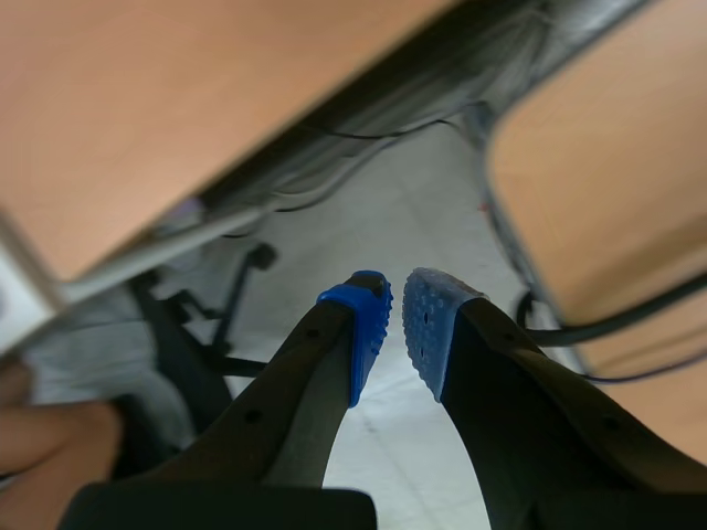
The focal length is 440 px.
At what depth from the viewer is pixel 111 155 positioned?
0.399 m

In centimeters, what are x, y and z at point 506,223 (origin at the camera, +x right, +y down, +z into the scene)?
(11.4, -3.8, 33.1)

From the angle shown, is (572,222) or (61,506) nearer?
(572,222)

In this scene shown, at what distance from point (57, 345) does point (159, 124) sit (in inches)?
19.14

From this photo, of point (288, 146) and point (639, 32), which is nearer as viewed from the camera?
point (639, 32)

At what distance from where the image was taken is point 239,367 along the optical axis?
1.134 m

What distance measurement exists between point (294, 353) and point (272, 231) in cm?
105.3

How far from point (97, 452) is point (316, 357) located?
0.538 meters

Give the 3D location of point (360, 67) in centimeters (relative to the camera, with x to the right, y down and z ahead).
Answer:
(0.3, -15.9, 33.5)

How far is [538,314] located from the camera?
363mm

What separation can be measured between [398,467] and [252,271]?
0.727 meters

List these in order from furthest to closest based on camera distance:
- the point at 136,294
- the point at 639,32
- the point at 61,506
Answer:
the point at 136,294 > the point at 61,506 > the point at 639,32

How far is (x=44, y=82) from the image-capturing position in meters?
0.388

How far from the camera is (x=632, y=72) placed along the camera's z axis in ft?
0.925

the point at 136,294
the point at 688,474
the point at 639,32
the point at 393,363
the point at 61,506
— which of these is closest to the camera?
the point at 688,474

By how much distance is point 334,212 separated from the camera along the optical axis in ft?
3.524

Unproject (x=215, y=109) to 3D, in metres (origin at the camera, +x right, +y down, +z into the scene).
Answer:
(-0.119, -0.138, 0.365)

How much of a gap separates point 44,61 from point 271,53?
21.3 centimetres

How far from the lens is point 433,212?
1024 mm

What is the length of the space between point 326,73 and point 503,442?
310 millimetres

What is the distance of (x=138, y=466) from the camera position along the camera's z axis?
57.2 cm

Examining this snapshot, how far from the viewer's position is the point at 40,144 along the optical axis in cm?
41.1

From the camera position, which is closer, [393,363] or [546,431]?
[546,431]
